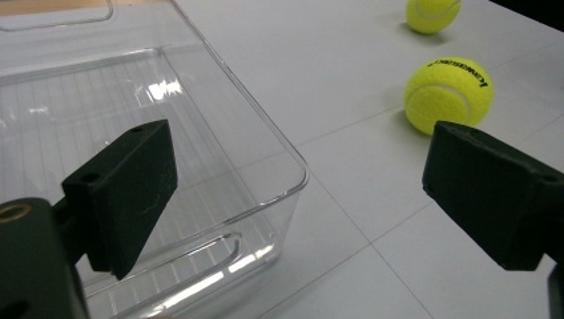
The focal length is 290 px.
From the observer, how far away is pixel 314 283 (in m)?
0.15

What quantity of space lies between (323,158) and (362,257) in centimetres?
7.7

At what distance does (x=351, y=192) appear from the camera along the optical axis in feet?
0.66

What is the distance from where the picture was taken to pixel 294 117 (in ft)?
0.80

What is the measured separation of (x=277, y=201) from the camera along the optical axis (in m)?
0.11

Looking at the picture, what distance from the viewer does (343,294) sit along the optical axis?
0.15 meters

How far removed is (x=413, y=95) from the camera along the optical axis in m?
0.24

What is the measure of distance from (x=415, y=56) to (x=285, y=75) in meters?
0.18

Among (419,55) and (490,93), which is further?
(419,55)

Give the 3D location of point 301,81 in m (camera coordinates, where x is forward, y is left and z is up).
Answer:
(0.282, -0.020, 0.076)

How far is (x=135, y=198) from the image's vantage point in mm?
72

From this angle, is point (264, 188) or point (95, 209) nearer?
point (95, 209)

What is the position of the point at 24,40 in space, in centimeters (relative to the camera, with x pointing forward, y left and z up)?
(28.0, 25.0, 11.6)

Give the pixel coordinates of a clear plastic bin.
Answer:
(293, 174)

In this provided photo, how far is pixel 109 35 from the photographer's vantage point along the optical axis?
0.996 ft

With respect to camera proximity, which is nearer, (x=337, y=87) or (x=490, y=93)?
(x=490, y=93)

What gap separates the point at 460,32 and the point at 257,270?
46.4 cm

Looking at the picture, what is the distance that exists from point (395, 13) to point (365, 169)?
34.3cm
